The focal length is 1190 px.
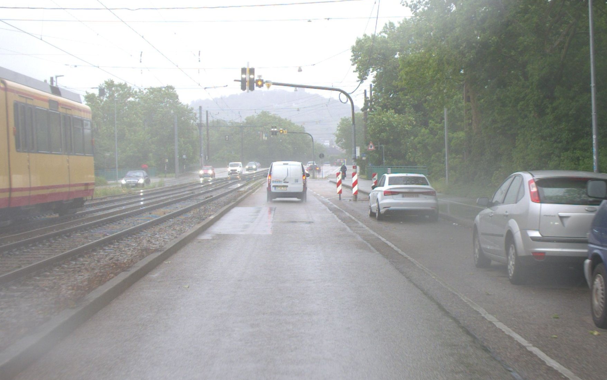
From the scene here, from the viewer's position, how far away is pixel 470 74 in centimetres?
4837

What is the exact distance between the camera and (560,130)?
129 ft

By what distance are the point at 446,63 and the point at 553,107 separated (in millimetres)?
9984

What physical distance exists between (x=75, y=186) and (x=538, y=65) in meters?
18.3

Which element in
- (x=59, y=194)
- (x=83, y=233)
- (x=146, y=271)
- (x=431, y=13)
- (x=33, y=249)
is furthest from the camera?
(x=431, y=13)

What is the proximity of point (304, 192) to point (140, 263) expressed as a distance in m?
34.2

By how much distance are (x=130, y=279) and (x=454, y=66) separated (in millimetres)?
38644

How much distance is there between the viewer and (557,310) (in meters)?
12.8

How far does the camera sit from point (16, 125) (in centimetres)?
2619

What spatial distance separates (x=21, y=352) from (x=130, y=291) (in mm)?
5214

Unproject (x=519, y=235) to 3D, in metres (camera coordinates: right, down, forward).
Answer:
(2.87, 0.60, 15.75)

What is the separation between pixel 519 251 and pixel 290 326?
16.4 feet

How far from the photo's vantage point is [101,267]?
57.5 feet

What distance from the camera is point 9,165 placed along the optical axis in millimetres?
25293

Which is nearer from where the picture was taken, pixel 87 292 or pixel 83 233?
pixel 87 292

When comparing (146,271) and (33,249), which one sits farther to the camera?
(33,249)

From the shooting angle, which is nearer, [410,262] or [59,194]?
[410,262]

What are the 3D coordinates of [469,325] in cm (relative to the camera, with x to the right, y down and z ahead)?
(164, 133, 1175)

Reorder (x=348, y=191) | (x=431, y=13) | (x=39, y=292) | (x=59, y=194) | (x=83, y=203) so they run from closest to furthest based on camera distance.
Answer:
(x=39, y=292)
(x=59, y=194)
(x=83, y=203)
(x=431, y=13)
(x=348, y=191)

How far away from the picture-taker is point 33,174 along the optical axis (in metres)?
27.7

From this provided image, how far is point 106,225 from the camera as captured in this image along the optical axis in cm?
3063

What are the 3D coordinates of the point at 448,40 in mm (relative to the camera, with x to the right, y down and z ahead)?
(6131, -6259, 50099)

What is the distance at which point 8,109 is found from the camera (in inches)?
999
